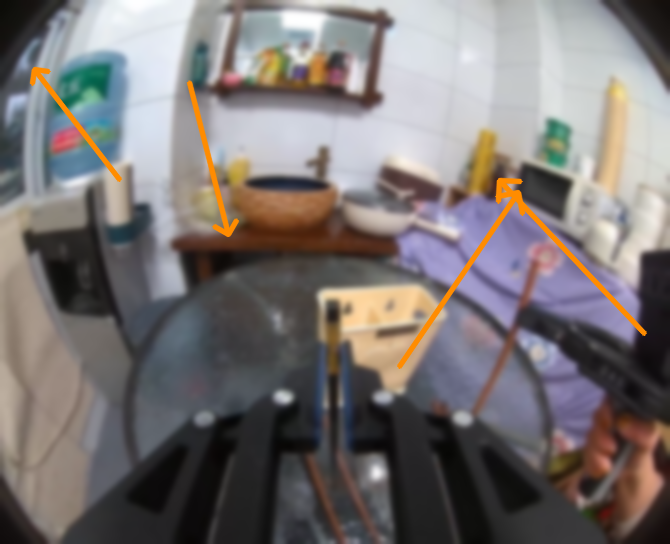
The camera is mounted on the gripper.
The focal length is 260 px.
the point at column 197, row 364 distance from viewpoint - 0.355 meters
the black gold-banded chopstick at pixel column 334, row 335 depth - 0.116 meters
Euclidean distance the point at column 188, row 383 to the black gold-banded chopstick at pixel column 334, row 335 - 0.327 meters
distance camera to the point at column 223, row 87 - 0.790 meters
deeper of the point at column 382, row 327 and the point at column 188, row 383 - the point at column 188, row 383
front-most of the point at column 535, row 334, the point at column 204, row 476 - the point at column 204, row 476
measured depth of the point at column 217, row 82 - 0.766 meters
